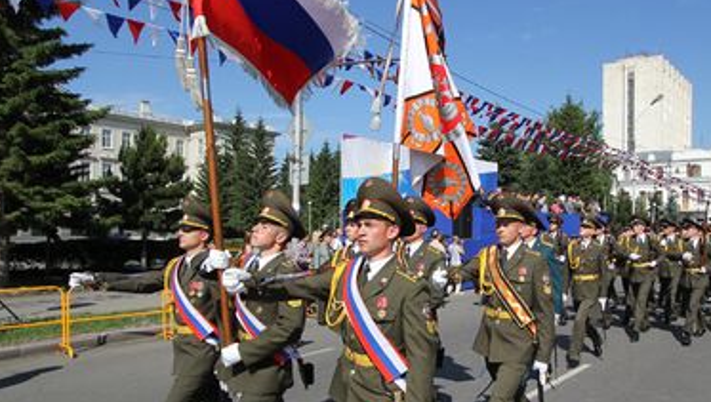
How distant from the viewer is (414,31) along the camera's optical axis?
21.9ft

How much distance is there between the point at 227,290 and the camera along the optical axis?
348 centimetres

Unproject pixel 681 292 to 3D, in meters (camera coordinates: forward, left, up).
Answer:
(12.60, -6.22, -1.74)

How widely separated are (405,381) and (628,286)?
10.4m

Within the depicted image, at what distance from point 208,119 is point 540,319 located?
284 centimetres

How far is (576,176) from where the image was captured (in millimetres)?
44610

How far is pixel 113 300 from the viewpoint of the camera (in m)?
17.2

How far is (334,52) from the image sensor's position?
5.72 meters

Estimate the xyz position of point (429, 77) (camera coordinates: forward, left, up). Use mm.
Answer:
(6541, -709, 1156)

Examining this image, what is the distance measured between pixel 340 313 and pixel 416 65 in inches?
137

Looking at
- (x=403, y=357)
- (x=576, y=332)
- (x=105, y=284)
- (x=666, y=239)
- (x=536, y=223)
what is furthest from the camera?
(x=666, y=239)

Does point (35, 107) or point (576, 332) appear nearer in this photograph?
point (576, 332)

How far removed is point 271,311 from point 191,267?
28.5 inches

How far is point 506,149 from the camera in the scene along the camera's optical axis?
41641 millimetres

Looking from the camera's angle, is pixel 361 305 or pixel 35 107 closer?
pixel 361 305

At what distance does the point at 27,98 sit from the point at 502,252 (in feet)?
61.2

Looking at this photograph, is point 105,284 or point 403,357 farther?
point 105,284

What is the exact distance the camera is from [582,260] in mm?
9593

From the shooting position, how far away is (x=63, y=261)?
2887 centimetres

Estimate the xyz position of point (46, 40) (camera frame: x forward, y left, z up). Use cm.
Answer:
(2179, 890, 463)

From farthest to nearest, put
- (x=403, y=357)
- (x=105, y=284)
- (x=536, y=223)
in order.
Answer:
(x=536, y=223) → (x=105, y=284) → (x=403, y=357)

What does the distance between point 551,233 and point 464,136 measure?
7424 millimetres

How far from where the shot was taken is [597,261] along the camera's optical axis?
31.2 ft
